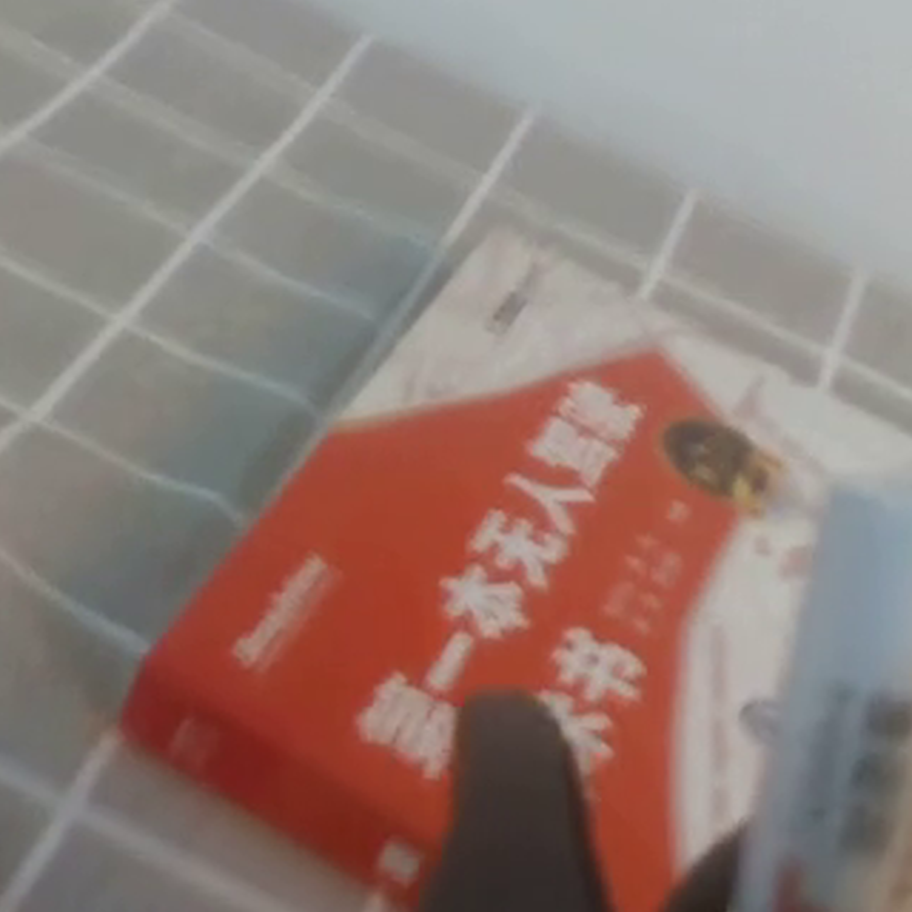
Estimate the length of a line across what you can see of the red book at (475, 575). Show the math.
Actual size ~ 9.1 cm
Edge pixels: (287, 481), (753, 714)
Size in pixels = sqrt((753 - 287)**2 + (714 - 481)**2) = 521 px
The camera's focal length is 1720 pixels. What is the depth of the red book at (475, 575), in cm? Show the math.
Distance from the camera = focal length * actual size / size in pixels = 1720 * 9.1 / 521 = 30.0 cm
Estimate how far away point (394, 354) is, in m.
0.347
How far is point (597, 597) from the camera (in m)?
0.309
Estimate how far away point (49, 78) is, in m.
0.415
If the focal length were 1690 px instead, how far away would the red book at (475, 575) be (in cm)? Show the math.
Distance from the camera = focal length * actual size / size in pixels = 1690 * 9.1 / 521 = 29.5 cm
